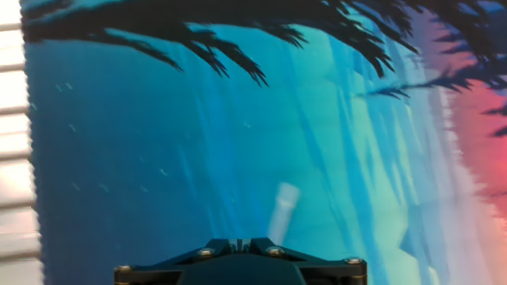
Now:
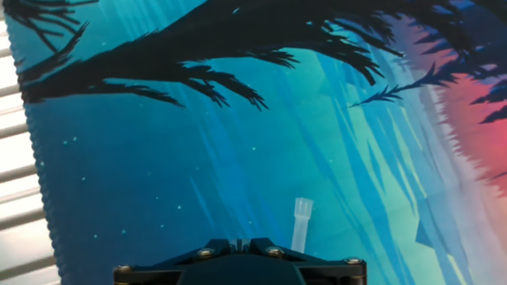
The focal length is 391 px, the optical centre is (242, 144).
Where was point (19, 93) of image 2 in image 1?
[19, 31]
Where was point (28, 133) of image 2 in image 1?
[23, 74]
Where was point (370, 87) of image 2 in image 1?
[378, 80]
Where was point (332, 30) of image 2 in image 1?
[347, 13]
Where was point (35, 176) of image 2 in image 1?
[25, 117]
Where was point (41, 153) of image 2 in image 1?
[33, 95]
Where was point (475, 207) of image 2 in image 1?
[466, 221]
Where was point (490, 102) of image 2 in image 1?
[503, 115]
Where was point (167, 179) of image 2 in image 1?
[153, 142]
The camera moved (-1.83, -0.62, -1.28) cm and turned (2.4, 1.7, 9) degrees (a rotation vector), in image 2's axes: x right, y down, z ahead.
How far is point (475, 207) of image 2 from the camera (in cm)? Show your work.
Match in image 1: (466, 221)
Lens distortion: small
Without the rotation = (466, 221) rotated by (-2.4, -1.7, -9) degrees = (463, 202)
Shift in x = 463 - 475 = -12 px
Pixels from centre = 463 - 242 = 221 px
Depth = (focal length * move right - pixels from centre * move ahead) / shift = (391 * (-1.83) - 221 * (-1.28)) / (-12) = (-715.53 - (-282.88)) / (-12) = -432.65 / (-12) = 36.1 cm
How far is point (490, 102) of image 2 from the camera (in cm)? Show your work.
Match in image 1: (503, 115)
Lens distortion: small
Without the rotation = (503, 115) rotated by (-2.4, -1.7, -9) degrees = (479, 93)
Shift in x = 479 - 490 = -11 px
Pixels from centre = 479 - 242 = 237 px
Depth = (focal length * move right - pixels from centre * move ahead) / shift = (391 * (-1.83) - 237 * (-1.28)) / (-11) = (-715.53 - (-303.36)) / (-11) = -412.17 / (-11) = 37.5 cm
